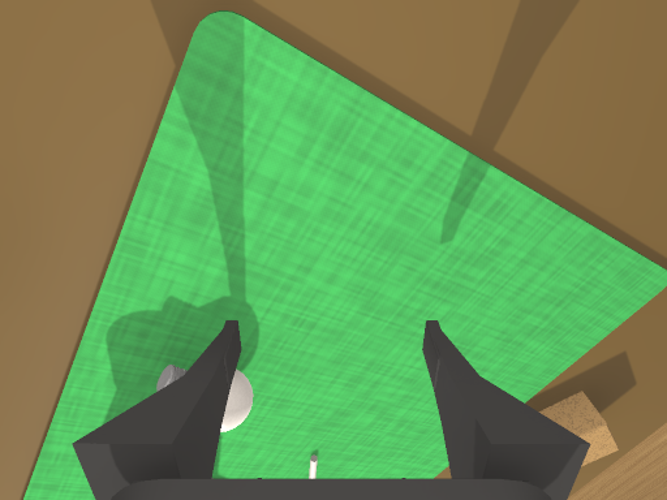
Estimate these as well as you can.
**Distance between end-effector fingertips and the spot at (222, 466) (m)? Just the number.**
0.134

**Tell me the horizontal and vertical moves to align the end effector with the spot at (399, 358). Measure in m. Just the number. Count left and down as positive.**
-0.034, +0.037

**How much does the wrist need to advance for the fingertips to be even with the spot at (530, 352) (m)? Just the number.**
0.041

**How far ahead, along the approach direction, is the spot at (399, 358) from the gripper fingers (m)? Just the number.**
0.027

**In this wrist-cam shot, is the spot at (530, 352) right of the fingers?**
yes

